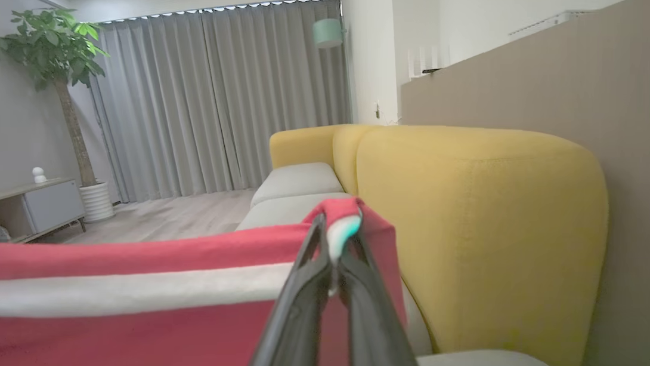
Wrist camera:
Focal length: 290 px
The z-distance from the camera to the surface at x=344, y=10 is 3.13 m.
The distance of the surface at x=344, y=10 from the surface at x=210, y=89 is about 1.70 m.
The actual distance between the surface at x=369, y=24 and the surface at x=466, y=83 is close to 1.45 m.
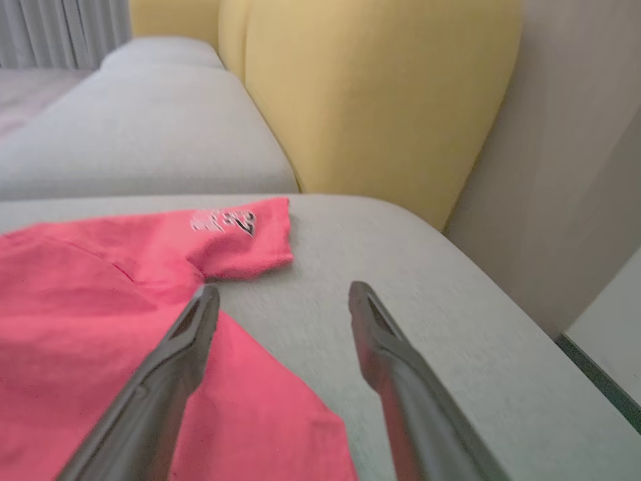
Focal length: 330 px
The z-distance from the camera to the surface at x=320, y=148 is 0.61 m.
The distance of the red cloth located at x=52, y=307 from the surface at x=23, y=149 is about 0.51 m.
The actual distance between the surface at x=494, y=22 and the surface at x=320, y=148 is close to 0.31 m.
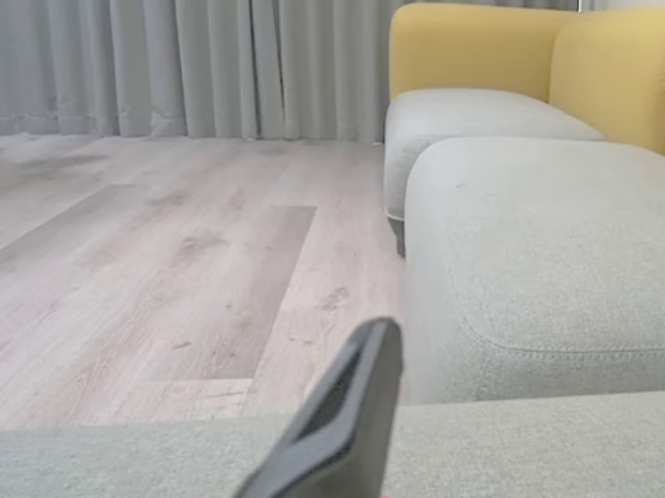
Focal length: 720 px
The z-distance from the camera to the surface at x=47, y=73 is 3.66 m.
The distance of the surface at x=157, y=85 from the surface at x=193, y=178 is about 1.05 m.
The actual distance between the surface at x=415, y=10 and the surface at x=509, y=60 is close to 0.40 m.
